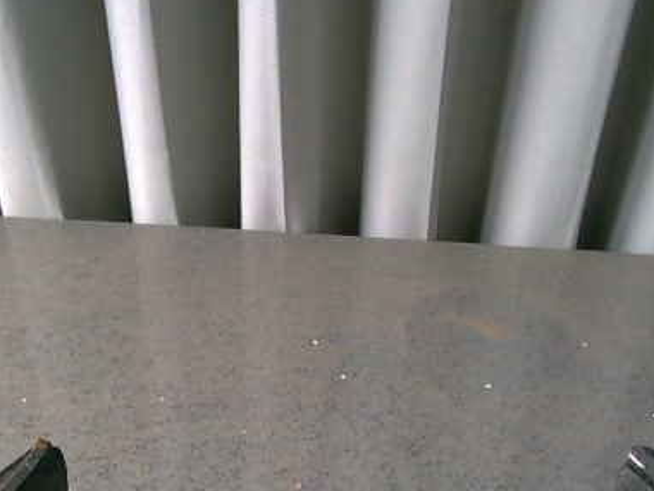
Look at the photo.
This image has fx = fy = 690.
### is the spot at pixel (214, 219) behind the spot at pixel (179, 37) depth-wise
yes

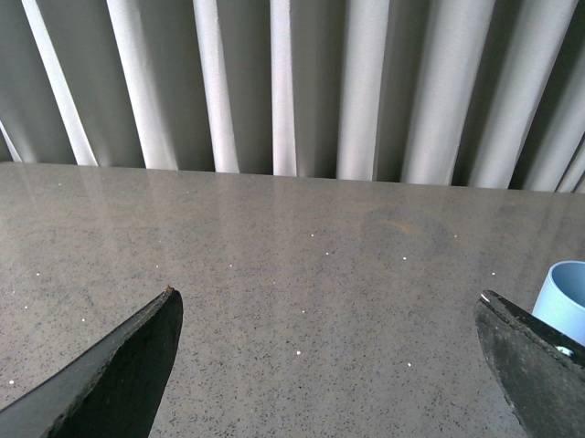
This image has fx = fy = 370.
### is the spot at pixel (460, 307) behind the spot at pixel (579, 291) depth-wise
yes

